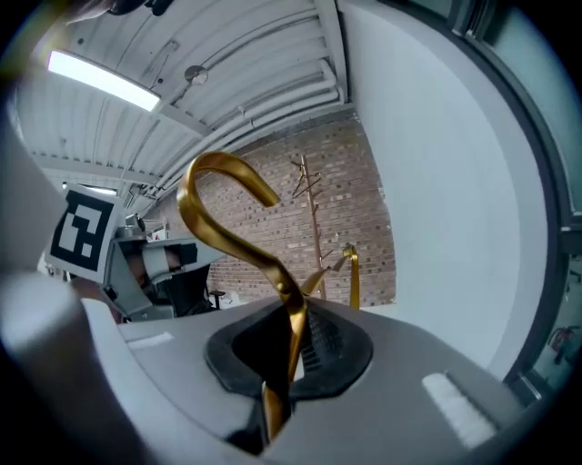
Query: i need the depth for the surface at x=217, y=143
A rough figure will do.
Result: Roughly 144 cm.
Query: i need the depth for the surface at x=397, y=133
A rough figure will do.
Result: Roughly 59 cm.
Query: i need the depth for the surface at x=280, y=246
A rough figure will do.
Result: Roughly 147 cm.
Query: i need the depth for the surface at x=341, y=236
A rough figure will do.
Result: Roughly 125 cm.
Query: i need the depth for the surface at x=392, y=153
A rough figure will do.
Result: Roughly 75 cm.
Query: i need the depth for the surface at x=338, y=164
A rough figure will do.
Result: Roughly 124 cm.
